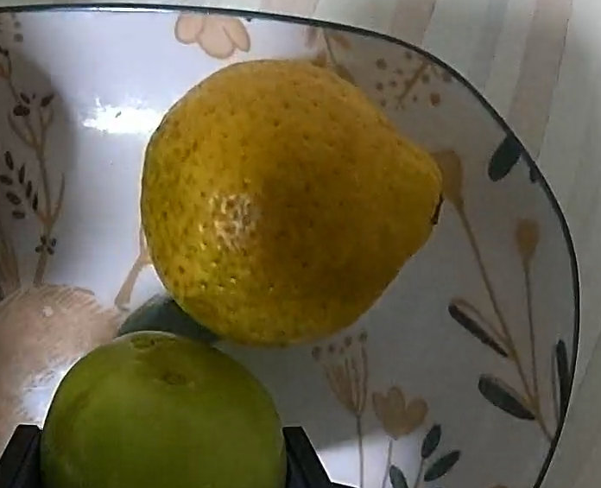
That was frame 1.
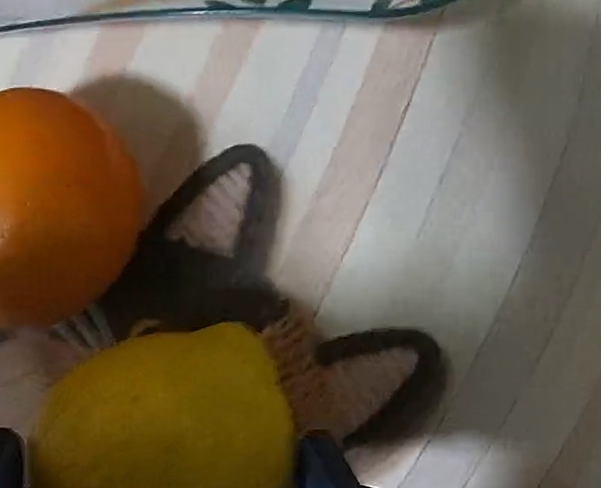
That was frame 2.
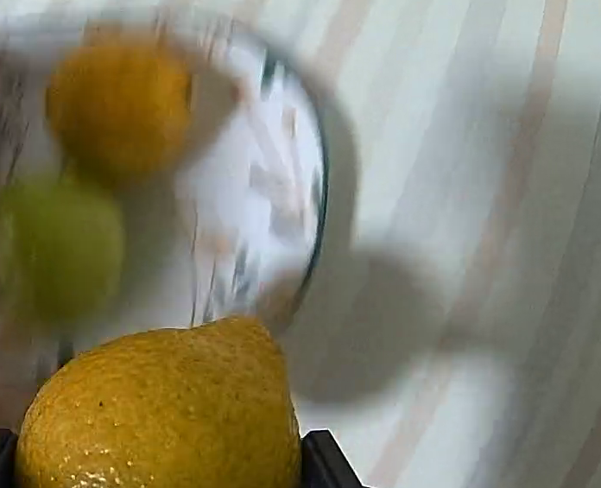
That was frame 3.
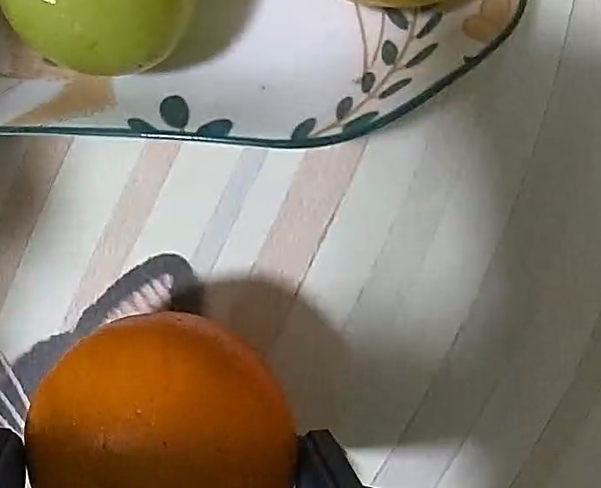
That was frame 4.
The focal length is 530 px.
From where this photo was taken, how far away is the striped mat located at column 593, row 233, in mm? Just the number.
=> 139
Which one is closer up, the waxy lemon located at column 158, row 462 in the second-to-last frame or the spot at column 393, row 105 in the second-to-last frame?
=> waxy lemon located at column 158, row 462 in the second-to-last frame
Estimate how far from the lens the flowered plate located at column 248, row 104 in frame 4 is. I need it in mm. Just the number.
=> 128
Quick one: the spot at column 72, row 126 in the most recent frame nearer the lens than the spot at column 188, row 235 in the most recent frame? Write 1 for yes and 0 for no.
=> 1
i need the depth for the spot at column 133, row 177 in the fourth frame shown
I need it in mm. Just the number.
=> 149
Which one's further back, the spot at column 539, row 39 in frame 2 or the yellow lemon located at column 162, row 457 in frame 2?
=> spot at column 539, row 39 in frame 2
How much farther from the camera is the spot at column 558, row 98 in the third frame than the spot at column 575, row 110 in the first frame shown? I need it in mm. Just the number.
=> 66
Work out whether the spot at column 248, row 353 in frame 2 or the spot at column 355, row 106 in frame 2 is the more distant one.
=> spot at column 355, row 106 in frame 2
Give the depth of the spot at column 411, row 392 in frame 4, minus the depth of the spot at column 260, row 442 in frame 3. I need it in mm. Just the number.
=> 50
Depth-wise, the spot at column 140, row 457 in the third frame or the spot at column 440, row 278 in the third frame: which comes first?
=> spot at column 140, row 457 in the third frame
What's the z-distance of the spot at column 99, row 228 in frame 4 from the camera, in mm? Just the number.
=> 148
